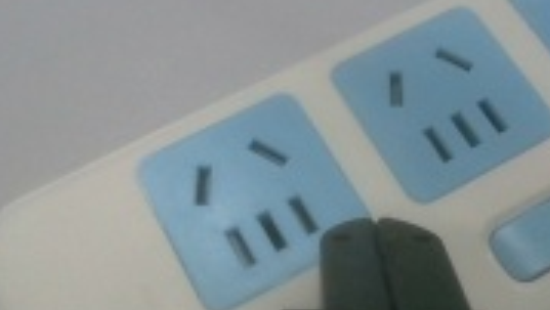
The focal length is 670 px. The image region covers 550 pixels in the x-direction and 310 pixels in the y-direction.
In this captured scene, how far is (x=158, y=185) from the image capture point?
12.6 centimetres

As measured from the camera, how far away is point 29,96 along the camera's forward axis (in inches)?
6.74

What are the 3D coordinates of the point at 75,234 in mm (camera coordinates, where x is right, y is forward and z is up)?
(-36, 123, -15)

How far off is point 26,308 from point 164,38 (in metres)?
0.084

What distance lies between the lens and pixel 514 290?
0.374 ft

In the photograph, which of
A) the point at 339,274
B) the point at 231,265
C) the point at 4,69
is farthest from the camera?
the point at 4,69

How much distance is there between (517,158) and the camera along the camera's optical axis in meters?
0.125

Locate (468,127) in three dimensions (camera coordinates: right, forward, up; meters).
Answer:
(0.037, 0.128, 0.005)

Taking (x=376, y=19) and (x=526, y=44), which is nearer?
(x=526, y=44)

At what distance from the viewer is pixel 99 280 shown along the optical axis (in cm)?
11.8

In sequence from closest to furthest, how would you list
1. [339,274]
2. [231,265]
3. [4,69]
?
[339,274], [231,265], [4,69]

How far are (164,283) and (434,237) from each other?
0.049m

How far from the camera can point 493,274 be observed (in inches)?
4.53

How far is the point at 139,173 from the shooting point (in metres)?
0.127

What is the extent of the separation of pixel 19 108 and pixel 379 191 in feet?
0.313

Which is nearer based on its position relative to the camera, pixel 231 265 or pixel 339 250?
pixel 339 250

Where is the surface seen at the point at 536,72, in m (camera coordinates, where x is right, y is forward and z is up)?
(0.052, 0.133, 0.016)

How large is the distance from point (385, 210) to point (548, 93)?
0.041 metres

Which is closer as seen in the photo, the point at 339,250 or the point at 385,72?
the point at 339,250

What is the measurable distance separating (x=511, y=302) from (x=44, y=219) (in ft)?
0.280

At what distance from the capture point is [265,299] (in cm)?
11.5

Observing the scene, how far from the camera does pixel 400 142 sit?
12.7 centimetres

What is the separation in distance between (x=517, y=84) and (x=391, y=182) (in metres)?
0.033
